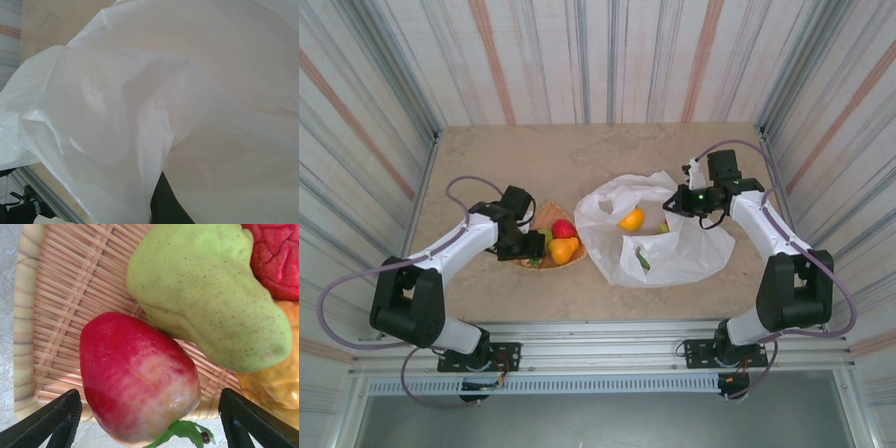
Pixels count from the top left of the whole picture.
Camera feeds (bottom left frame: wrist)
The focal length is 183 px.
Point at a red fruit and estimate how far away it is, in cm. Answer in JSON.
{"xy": [138, 380], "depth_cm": 8.0}
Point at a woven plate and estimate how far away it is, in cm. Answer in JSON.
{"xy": [65, 294], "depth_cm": 10.5}
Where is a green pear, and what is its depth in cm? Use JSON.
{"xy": [205, 294], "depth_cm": 6.4}
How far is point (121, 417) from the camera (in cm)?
7.8
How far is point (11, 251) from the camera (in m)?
0.110
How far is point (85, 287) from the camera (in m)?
0.109
